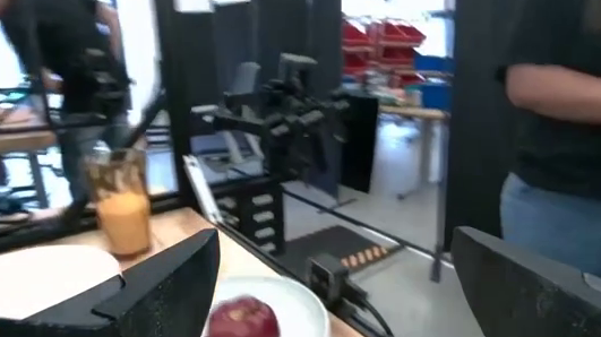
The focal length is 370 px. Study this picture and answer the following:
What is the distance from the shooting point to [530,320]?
0.074 m

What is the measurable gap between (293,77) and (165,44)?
285 millimetres

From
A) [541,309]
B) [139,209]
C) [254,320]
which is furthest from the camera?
[139,209]

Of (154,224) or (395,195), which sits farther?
(395,195)

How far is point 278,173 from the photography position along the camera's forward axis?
0.929 m

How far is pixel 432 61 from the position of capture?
11.591ft

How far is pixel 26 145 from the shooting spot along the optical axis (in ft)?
5.894

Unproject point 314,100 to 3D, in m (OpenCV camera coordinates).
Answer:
(0.030, -0.151, 0.817)

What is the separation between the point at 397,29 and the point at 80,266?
4036 millimetres

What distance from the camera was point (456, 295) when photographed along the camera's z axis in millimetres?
1946

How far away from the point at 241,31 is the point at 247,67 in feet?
1.383

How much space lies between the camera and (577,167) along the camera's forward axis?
589 millimetres

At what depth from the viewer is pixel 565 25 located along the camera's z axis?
559 mm

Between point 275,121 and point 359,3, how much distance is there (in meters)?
3.656

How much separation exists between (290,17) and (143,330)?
382.0cm

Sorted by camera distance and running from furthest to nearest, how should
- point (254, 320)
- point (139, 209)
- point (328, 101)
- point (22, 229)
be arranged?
1. point (328, 101)
2. point (22, 229)
3. point (139, 209)
4. point (254, 320)

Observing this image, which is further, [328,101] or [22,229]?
[328,101]

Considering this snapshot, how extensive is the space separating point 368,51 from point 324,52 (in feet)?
2.041

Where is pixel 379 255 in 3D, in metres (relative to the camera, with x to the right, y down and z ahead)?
(0.525, 0.576, 2.410)

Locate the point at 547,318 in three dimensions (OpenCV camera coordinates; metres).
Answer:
(0.048, 0.029, 0.069)

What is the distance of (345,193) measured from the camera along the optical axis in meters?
3.545

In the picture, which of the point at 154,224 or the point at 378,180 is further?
the point at 378,180

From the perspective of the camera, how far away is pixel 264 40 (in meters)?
3.599
